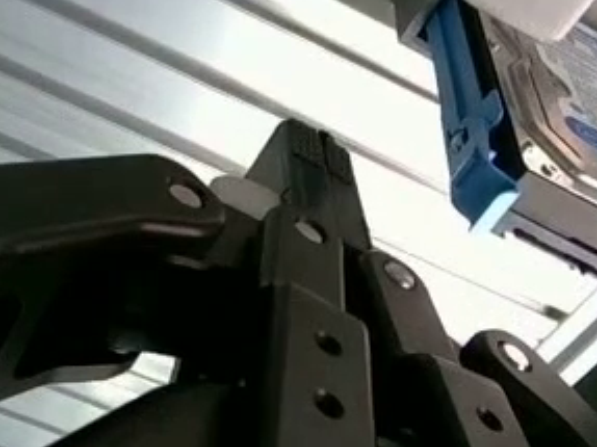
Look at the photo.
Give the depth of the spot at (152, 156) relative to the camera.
approx. 4.7 inches

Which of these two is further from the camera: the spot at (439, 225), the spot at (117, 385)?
the spot at (117, 385)

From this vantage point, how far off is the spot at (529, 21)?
approx. 7.7 inches

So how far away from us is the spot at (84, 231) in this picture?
approx. 3.8 inches

